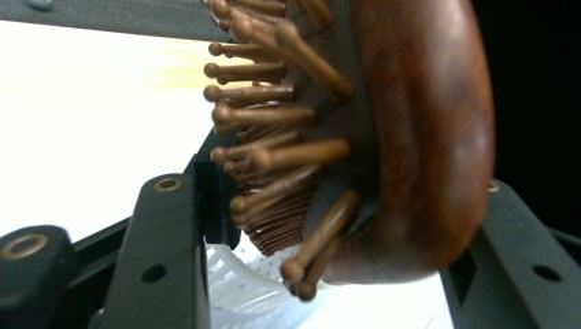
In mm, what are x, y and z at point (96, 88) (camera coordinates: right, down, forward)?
(-169, -67, 257)

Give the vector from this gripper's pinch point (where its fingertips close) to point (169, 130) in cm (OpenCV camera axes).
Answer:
(-10.8, -2.4, 14.5)

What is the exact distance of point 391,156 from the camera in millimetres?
57

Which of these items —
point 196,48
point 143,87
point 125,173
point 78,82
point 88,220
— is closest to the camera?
point 88,220

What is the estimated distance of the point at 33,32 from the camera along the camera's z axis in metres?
0.259

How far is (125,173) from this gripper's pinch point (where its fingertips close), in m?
0.163

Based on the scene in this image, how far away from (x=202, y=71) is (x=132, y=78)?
0.078 m

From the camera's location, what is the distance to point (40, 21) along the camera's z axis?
101.2cm

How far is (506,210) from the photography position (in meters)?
0.071

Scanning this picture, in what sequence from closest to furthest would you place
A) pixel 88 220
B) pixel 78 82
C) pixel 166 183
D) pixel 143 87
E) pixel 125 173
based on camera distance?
pixel 166 183 → pixel 88 220 → pixel 125 173 → pixel 78 82 → pixel 143 87

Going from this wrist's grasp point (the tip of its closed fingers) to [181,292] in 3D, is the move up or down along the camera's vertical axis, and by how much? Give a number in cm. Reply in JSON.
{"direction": "down", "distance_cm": 2.7}

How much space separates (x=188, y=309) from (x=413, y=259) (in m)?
0.045

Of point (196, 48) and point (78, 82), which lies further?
point (196, 48)

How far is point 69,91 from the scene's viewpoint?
227 millimetres

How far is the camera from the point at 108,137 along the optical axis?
22.2 cm

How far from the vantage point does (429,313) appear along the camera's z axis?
289 millimetres

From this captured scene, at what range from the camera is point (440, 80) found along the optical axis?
0.049m

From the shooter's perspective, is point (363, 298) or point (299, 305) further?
point (363, 298)

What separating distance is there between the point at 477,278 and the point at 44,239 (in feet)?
0.313

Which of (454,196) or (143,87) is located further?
(143,87)

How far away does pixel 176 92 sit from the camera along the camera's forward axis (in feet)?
0.920

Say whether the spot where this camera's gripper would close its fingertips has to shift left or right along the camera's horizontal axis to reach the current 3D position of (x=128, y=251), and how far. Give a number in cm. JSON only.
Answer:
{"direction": "left", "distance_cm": 3.8}

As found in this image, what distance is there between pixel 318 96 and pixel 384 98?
0.027 metres

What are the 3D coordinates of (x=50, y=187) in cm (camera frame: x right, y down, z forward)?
(-15.1, 1.4, 18.4)

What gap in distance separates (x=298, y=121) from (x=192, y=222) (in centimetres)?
3.7

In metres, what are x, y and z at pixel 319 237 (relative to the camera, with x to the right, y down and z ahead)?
(0.007, 0.017, 0.071)
